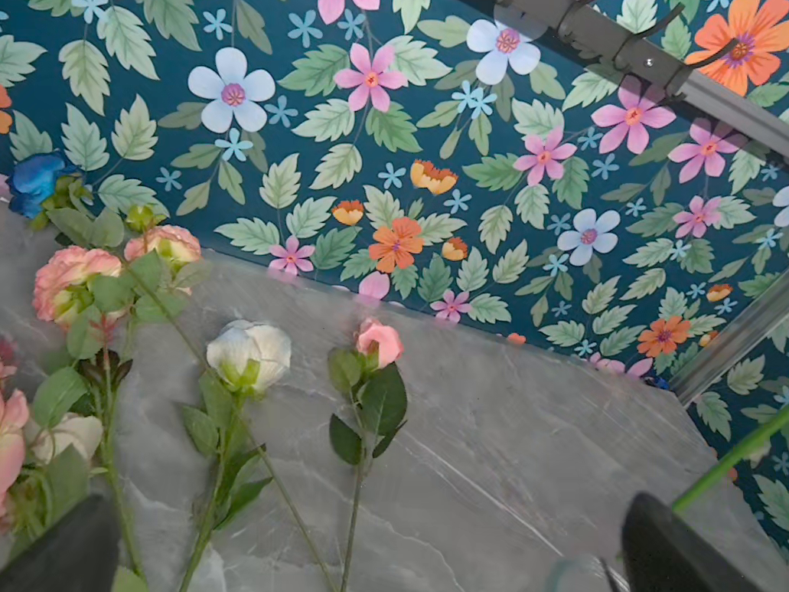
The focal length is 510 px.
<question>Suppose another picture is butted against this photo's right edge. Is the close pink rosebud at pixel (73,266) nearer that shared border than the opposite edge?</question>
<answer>No</answer>
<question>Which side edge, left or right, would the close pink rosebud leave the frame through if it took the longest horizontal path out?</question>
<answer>Right</answer>
